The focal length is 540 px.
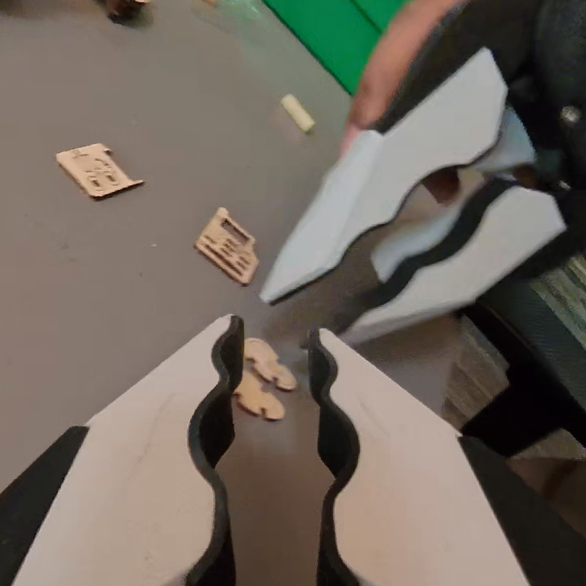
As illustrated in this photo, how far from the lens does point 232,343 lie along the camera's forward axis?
127 millimetres

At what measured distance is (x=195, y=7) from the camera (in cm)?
39.3

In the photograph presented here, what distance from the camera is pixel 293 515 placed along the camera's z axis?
18.5 centimetres

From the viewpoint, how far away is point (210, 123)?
31.5 centimetres

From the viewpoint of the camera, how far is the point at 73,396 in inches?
6.31

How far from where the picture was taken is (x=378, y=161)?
7.00 inches

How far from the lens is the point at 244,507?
174 mm

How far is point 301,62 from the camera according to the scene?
1.549 feet
